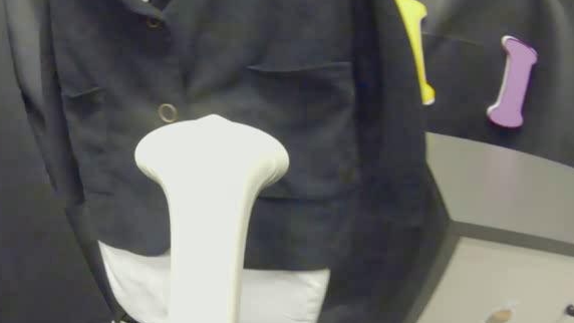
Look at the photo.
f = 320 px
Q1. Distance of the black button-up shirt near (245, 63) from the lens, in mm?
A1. 297 mm

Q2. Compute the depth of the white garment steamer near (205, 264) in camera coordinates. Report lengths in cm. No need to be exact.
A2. 13 cm

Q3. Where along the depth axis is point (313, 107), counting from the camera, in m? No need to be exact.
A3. 0.30 m

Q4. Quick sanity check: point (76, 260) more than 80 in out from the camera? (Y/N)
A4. N

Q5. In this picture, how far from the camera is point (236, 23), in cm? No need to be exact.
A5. 29 cm

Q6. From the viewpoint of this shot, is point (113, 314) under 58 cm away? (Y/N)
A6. N

